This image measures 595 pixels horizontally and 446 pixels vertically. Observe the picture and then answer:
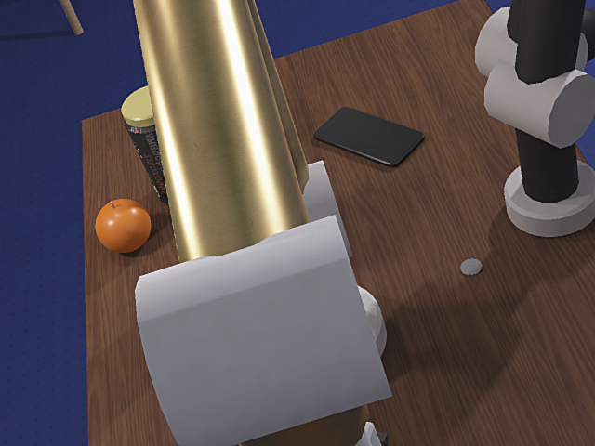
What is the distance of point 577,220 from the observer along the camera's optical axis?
1121 mm

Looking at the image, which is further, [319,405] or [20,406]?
[20,406]

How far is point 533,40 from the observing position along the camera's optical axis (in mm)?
1010

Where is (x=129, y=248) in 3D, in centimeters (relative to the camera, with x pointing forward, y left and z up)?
(127.5, 20.9, -3.2)

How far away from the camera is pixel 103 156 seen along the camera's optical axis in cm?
146.5

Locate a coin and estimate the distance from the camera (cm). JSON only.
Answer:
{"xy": [470, 267], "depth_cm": 113.5}

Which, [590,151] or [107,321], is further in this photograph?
[590,151]

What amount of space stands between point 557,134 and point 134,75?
200.6 cm

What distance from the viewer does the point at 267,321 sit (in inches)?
18.77

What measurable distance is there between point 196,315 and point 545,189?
2.337 feet

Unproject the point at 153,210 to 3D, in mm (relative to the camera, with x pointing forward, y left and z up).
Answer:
(1349, 189, 17)

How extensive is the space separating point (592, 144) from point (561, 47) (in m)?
1.27

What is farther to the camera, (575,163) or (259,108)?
(575,163)

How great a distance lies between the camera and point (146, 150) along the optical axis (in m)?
1.27

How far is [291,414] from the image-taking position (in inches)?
19.44

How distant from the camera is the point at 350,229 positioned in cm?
123.0

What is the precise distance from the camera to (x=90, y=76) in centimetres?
293.5

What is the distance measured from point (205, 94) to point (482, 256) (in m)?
0.63
